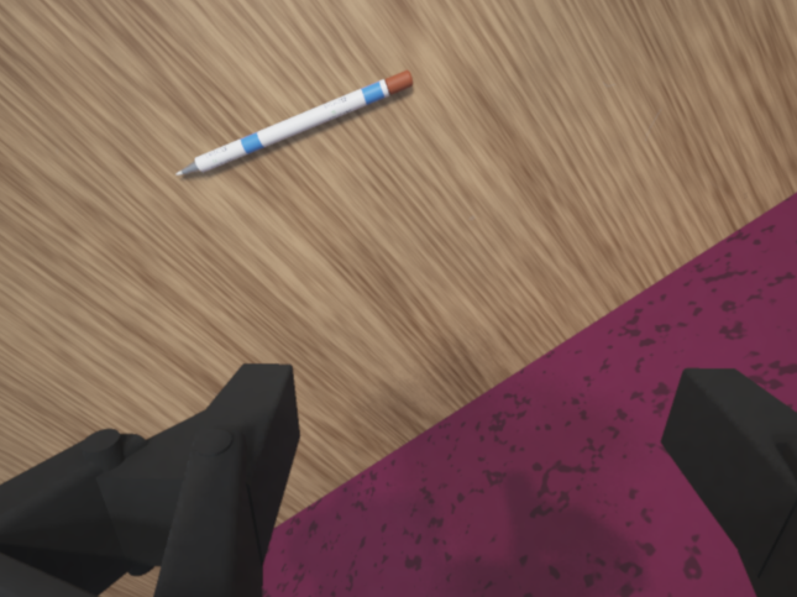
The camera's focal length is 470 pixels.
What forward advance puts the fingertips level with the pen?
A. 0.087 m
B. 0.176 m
B

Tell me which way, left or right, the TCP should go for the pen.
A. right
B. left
B

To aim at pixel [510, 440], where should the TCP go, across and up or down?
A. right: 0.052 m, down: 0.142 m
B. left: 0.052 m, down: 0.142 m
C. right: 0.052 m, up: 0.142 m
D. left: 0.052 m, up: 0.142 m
A

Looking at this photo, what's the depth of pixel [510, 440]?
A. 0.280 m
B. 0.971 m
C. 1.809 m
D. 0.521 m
A

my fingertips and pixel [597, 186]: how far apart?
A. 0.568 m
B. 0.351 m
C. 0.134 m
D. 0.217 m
D

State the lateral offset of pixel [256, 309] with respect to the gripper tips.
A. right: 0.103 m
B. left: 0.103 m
B

